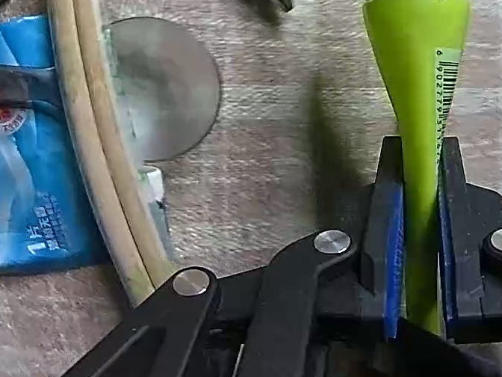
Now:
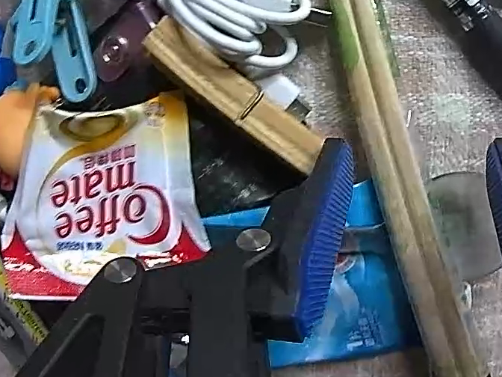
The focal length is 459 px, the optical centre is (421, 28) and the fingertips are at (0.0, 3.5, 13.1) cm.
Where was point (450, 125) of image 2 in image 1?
out of view
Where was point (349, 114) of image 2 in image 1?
out of view
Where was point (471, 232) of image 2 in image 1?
[166, 108]
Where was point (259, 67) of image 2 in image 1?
out of view
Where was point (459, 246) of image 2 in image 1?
[148, 120]
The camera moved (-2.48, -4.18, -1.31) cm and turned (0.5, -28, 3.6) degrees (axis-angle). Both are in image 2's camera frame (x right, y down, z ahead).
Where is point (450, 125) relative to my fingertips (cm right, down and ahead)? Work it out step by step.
Match in image 1: out of view, so can't triangulate
Estimated depth ~ 14.2 cm
Right of the camera = (x - centre x) * depth / focal length = (450 - 421) * 14.2 / 459 = 0.9 cm
Down from the camera = (y - centre y) * depth / focal length = (125 - 28) * 14.2 / 459 = 3.0 cm
From the fingertips = (right, down, depth) - fingertips = (0.9, 3.0, 14.2) - (0.0, 3.5, 13.1) = (0.9, -0.5, 1.1) cm
Would the fingertips close on that exact spot? maybe
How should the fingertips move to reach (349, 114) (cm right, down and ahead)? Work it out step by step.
Match in image 1: out of view, so can't triangulate
Estimated depth ~ 13.6 cm
Right of the camera = (x - centre x) * depth / focal length = (349 - 421) * 13.6 / 459 = -2.1 cm
Down from the camera = (y - centre y) * depth / focal length = (114 - 28) * 13.6 / 459 = 2.5 cm
From the fingertips = (right, down, depth) - fingertips = (-2.1, 2.5, 13.6) - (0.0, 3.5, 13.1) = (-2.1, -1.0, 0.5) cm
Would the fingertips close on that exact spot? maybe
